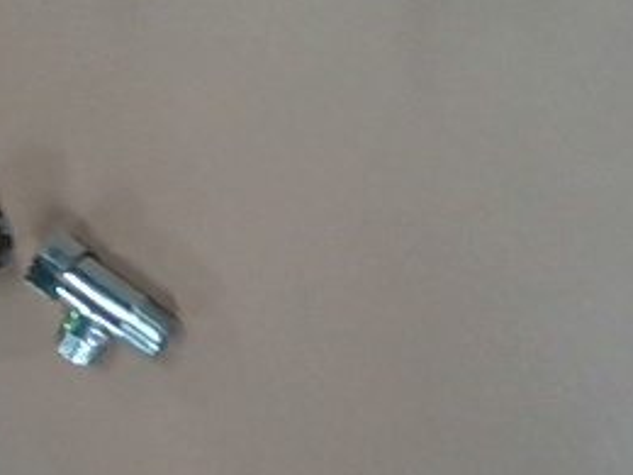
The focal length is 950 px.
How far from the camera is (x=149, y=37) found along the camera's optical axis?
0.342 m

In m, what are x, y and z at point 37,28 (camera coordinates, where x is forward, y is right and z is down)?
(0.353, -0.104, -0.077)

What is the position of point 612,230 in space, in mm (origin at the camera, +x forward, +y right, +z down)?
(315, 93, -1)

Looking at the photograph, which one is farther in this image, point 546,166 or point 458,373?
point 458,373

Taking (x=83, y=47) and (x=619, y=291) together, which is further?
(x=83, y=47)

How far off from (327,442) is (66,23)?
183mm

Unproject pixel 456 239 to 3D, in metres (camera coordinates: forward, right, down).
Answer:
(0.328, 0.046, 0.002)

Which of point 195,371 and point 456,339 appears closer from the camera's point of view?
point 456,339

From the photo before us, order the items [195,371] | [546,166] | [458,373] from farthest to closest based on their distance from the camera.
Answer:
[195,371]
[458,373]
[546,166]

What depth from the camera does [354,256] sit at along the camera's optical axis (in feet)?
1.110

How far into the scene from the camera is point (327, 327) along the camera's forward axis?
13.65 inches

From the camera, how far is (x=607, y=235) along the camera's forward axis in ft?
1.033

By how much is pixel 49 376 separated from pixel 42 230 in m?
0.063

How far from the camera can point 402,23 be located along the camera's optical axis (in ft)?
1.045

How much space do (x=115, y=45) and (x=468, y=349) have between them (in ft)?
0.546

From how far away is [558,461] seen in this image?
33.5cm

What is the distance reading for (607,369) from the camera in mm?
323

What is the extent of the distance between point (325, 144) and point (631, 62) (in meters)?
0.099

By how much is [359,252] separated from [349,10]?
3.17 inches

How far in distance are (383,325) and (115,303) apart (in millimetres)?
100

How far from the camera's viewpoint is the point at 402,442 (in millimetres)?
348

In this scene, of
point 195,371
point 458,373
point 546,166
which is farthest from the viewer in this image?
point 195,371

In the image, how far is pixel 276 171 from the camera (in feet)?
1.115
